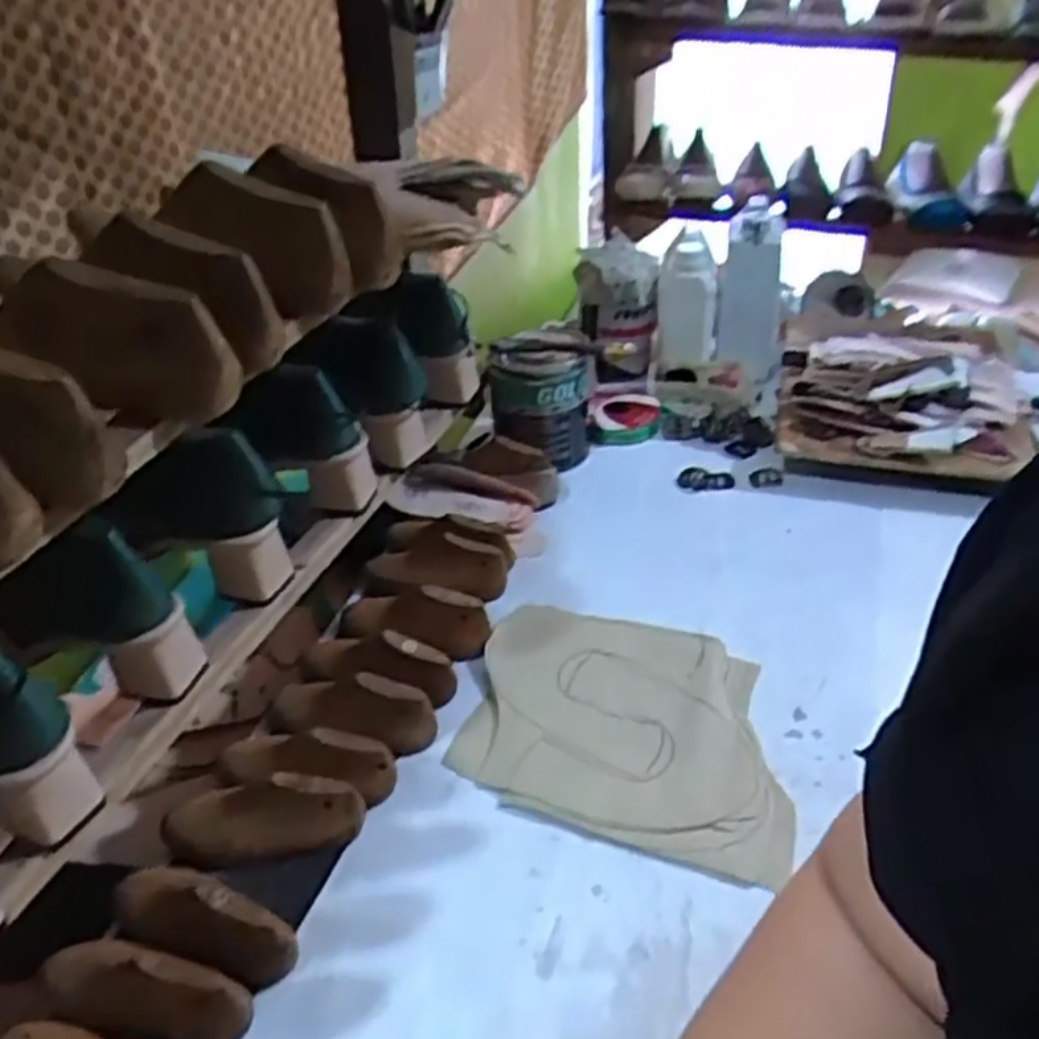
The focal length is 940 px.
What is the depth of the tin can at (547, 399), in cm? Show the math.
Opposite edges: (561, 326), (561, 472)
Physical size ~ 16.0 cm
Size in pixels = 472 - 326 = 146 px
Distance = focal length * physical size / size in pixels = 940 * 16.0 / 146 = 103.0 cm
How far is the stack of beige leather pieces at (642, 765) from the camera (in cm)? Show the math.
Opposite edges: (449, 745), (794, 861)
Physical size ~ 29.0 cm
Size in pixels = sqrt((794 - 449)**2 + (861 - 745)**2) = 364 px
Distance = focal length * physical size / size in pixels = 940 * 29.0 / 364 = 74.9 cm
